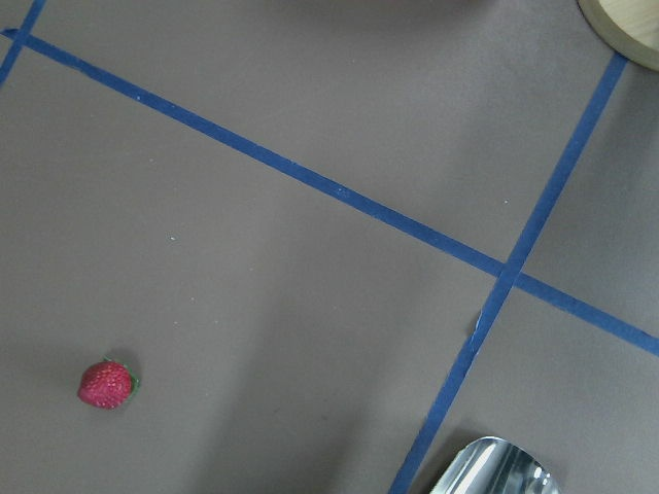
pixel (172,296) / pixel (179,353) distance (mm)	39
pixel (490,243) z distance from camera (mm)	305
pixel (296,456) range from camera (mm)	312
depth to pixel (552,284) (mm)	298
pixel (172,296) depth estimate (mm)	331
